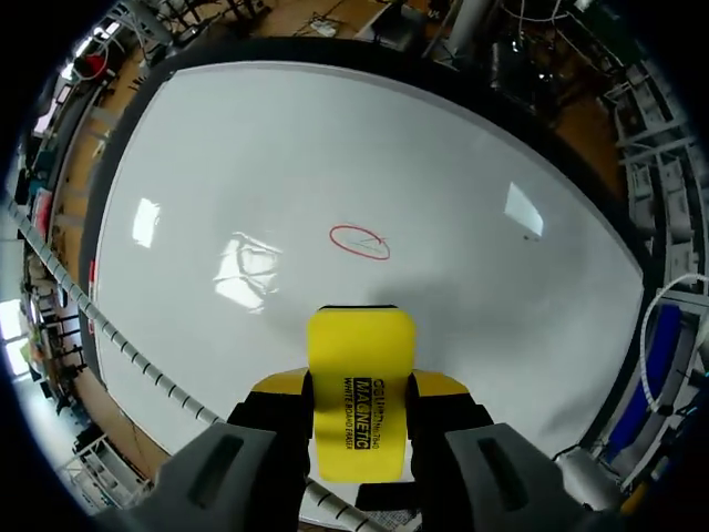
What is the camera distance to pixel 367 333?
0.097 meters

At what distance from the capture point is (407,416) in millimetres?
88

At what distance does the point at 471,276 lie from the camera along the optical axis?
0.580ft

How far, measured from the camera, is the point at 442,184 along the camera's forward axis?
0.569 feet

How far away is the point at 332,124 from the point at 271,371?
8.78 inches

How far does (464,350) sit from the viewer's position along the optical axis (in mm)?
180

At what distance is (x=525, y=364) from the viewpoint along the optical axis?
181mm

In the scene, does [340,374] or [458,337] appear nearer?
[340,374]

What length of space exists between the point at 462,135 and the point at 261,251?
20.2cm

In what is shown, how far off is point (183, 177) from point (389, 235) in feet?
0.710

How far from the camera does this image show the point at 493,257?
0.176 meters

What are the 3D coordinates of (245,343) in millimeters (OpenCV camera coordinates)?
(-102, 63, 182)

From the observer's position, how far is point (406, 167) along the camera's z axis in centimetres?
17.4

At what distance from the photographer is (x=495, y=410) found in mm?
184

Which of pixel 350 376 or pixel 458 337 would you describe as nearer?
pixel 350 376

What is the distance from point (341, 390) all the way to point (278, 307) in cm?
10.7

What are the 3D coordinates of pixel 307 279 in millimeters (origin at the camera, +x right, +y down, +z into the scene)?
(-41, 7, 179)

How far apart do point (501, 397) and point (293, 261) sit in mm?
241

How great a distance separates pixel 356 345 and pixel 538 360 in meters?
0.218

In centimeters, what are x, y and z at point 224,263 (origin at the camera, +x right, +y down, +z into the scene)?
(-11.9, -0.7, 17.9)

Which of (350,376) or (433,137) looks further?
(433,137)
